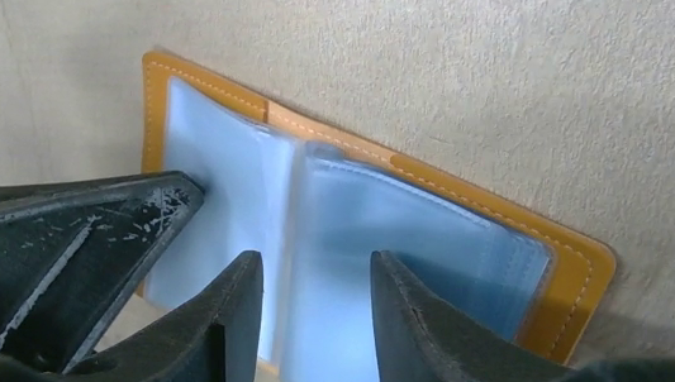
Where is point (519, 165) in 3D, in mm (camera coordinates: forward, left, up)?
(126, -41, 6)

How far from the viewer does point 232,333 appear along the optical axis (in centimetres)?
9.8

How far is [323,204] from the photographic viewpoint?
0.16m

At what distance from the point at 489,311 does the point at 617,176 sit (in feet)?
0.15

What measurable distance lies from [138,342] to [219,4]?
11.3 cm

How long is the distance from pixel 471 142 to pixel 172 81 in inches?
4.26

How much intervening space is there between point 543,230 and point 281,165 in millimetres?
78

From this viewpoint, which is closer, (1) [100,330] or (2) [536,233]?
(2) [536,233]

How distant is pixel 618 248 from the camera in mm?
118

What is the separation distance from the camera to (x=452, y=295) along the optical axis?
0.14m

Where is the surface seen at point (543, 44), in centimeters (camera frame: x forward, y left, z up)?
(11.4, -4.2, 3.0)

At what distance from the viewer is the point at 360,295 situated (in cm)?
16.5

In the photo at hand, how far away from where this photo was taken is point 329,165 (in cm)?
15.7

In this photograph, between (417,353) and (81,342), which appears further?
(81,342)

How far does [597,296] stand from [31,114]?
26.1 cm

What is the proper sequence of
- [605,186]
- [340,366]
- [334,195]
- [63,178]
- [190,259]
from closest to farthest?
[605,186] < [334,195] < [340,366] < [190,259] < [63,178]

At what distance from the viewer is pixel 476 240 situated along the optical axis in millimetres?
136

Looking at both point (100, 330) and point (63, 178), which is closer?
point (100, 330)

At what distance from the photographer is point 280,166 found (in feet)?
0.55

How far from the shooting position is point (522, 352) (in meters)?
0.08

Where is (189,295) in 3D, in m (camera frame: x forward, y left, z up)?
(0.220, 0.060, -0.042)

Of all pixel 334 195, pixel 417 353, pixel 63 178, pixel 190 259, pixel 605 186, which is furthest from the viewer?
pixel 63 178

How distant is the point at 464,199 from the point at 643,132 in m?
0.04
